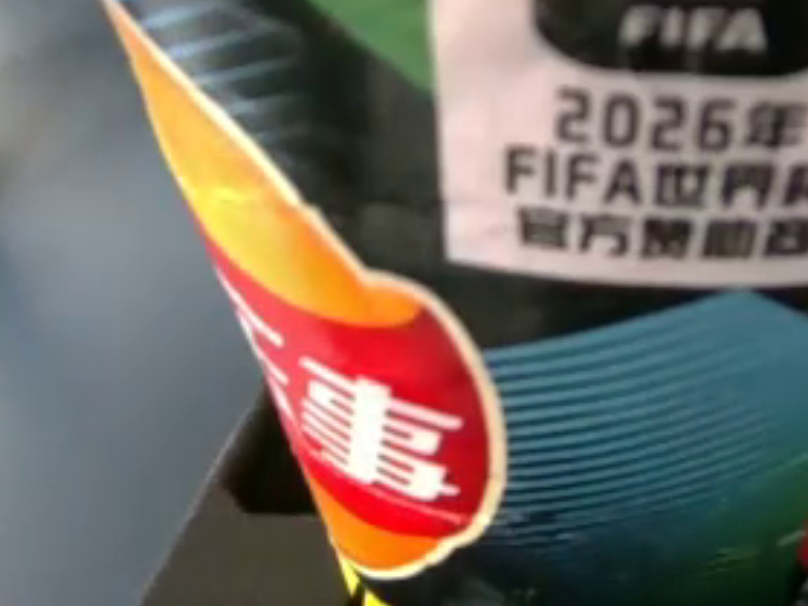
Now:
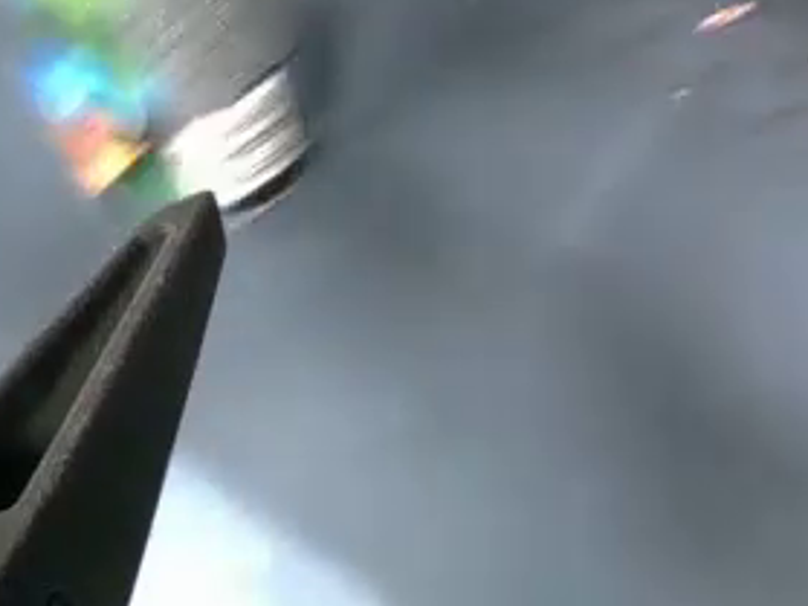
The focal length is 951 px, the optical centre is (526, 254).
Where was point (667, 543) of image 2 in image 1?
out of view
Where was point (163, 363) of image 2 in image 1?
on the gripper
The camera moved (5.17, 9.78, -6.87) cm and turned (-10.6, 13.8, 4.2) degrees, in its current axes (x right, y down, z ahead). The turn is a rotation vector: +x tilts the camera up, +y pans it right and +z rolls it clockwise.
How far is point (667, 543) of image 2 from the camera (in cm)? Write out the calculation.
In image 1: out of view, so can't triangulate
Estimated depth ~ 24.6 cm
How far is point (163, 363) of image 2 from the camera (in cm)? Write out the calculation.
In image 1: it moves with the camera, so can't triangulate
Estimated depth ~ 10.3 cm
